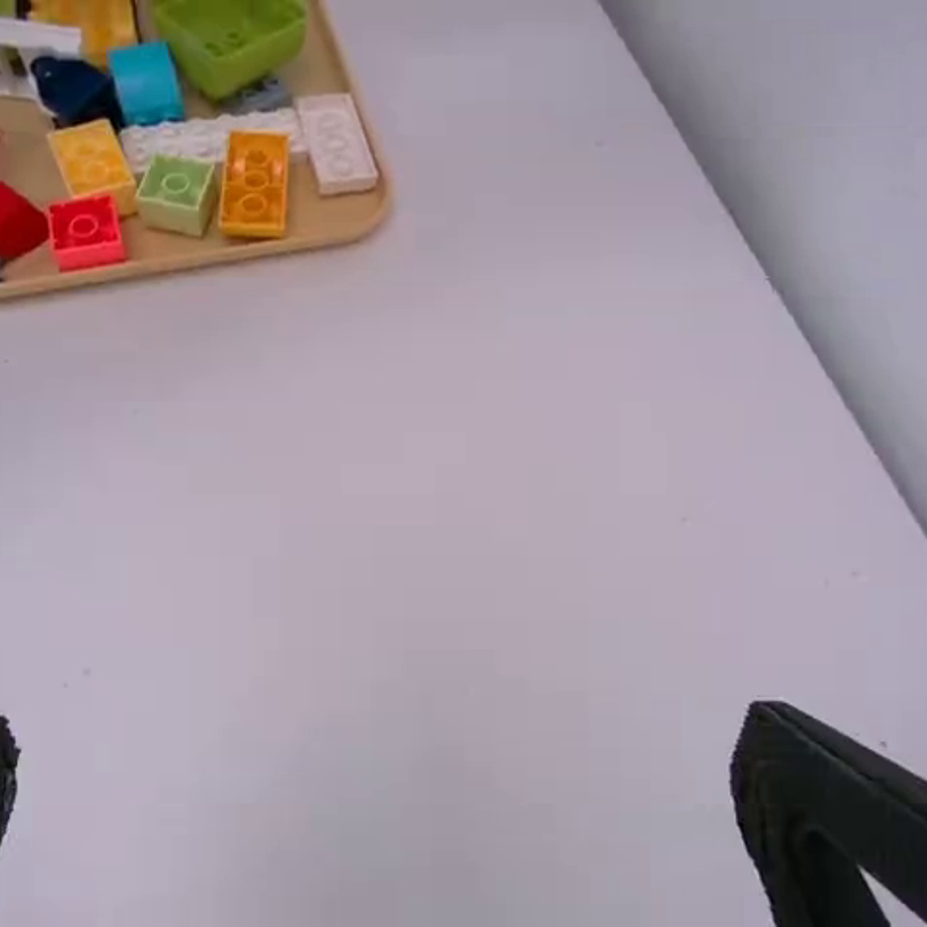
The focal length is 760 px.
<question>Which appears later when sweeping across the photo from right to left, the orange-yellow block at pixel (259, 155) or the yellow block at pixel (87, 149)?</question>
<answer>the yellow block</answer>
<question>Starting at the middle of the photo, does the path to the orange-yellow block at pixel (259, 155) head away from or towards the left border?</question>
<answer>towards</answer>
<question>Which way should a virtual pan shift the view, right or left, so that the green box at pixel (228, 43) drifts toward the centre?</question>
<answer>left</answer>
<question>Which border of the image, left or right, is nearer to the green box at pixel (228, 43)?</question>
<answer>left</answer>
